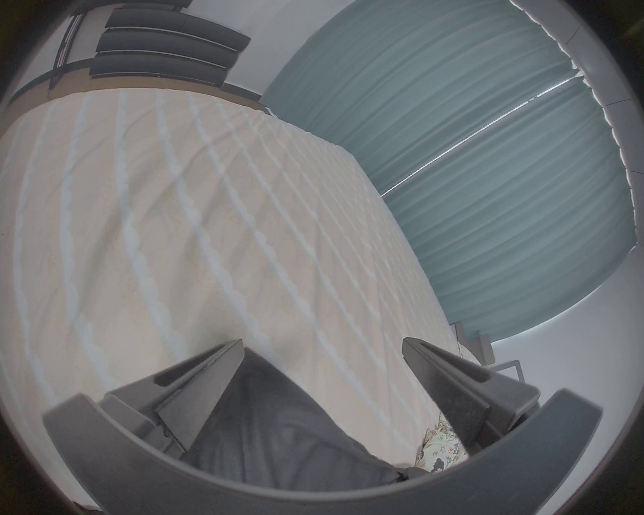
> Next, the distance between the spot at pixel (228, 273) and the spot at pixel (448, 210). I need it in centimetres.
Best guess: 139.5 cm.
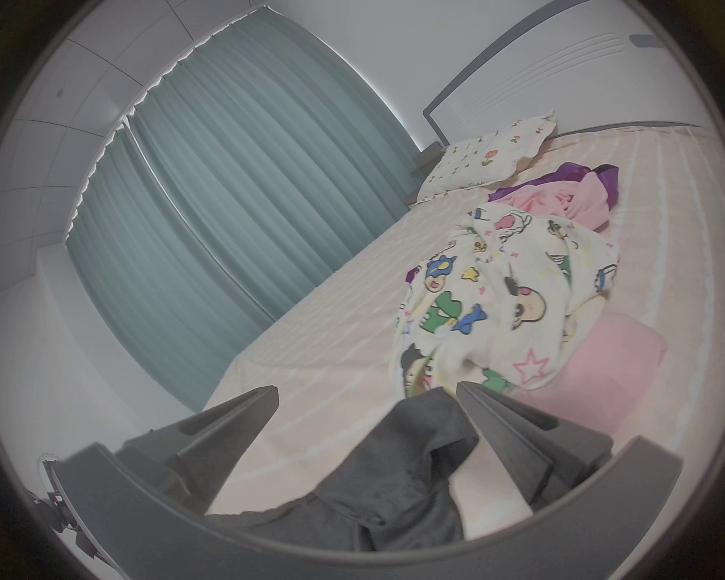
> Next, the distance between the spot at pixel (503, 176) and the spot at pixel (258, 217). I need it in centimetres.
Best guess: 139.0 cm.
